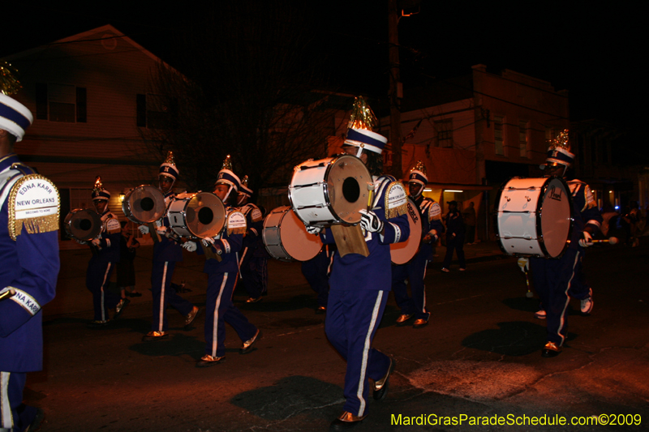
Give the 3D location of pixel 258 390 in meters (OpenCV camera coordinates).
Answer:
(-0.62, 1.64, 4.45)

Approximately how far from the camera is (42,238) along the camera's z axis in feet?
7.78

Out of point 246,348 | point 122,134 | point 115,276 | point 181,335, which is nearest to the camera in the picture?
point 246,348

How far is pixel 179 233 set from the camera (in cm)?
579

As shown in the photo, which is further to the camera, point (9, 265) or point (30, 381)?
point (30, 381)

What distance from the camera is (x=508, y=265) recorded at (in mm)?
14055

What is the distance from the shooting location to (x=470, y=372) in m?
4.81

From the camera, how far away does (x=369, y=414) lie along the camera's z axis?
386 centimetres

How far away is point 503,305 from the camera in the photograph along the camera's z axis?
8.26 m

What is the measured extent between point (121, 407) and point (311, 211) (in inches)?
97.8

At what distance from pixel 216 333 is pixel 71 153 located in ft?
54.5

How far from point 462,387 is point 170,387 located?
9.14 ft

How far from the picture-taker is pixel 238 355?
564 centimetres

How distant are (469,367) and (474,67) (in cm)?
2150

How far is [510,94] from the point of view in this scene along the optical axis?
84.2 feet

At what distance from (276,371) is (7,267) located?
123 inches

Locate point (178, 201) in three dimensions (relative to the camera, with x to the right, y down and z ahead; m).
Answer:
(-1.85, -0.18, 5.97)

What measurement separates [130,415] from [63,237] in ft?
54.6

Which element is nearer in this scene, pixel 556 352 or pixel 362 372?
pixel 362 372

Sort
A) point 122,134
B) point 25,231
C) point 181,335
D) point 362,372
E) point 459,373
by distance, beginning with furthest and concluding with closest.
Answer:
point 122,134
point 181,335
point 459,373
point 362,372
point 25,231

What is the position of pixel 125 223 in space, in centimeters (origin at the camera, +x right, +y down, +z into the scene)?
(-500, 18, 1188)

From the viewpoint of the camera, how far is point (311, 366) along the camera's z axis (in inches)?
202

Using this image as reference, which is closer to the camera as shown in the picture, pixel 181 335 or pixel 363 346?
pixel 363 346
